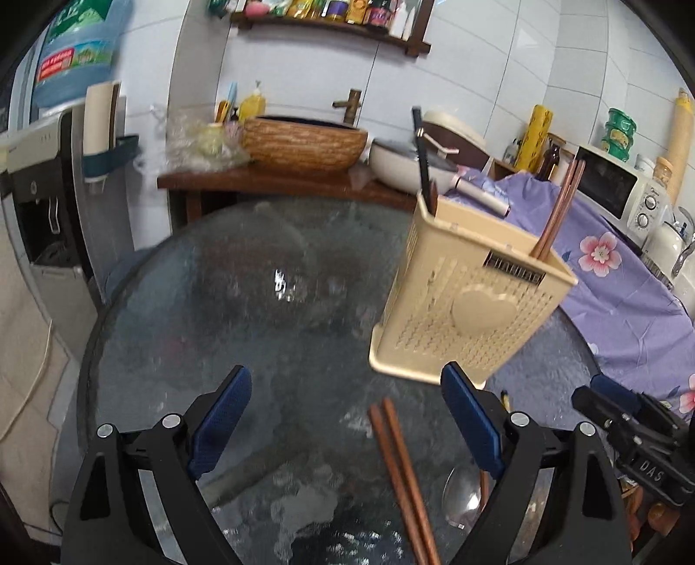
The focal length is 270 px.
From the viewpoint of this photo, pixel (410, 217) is 23.7 inches away.
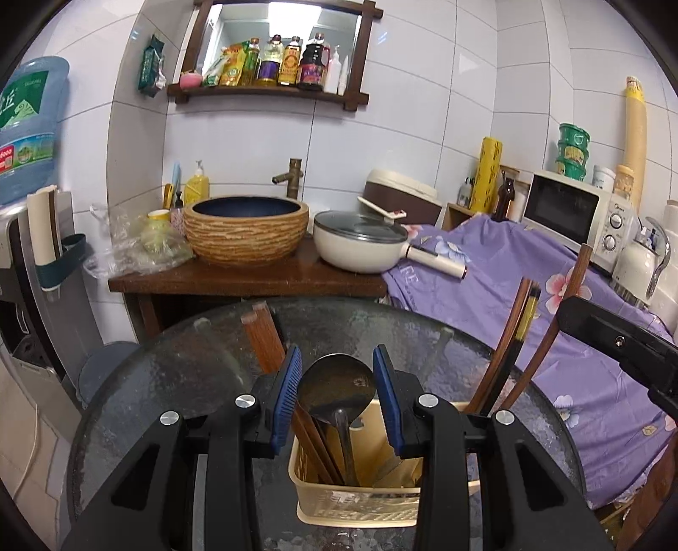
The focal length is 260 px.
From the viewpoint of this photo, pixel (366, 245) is 25.9 inches away.
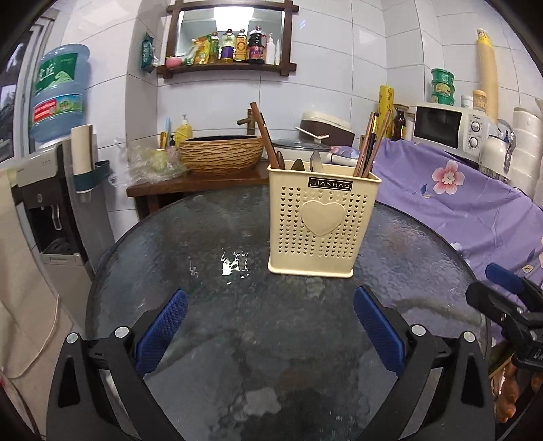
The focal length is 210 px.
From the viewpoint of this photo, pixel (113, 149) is 24.9 inches away.
